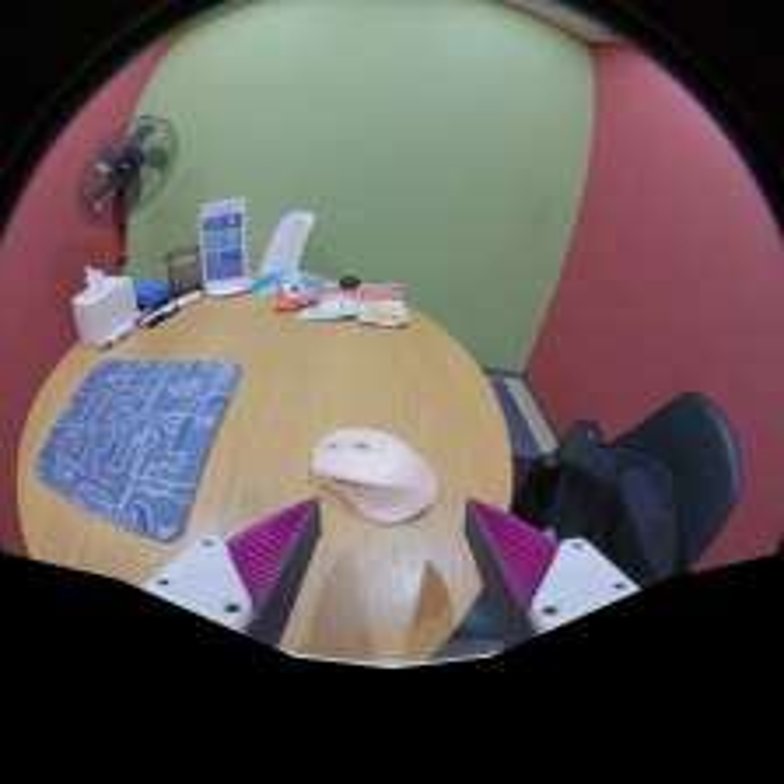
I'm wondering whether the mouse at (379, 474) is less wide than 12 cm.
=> yes
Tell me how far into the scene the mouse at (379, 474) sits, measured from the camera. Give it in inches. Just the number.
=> 9.3
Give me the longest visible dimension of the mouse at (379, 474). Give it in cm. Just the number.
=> 10.6
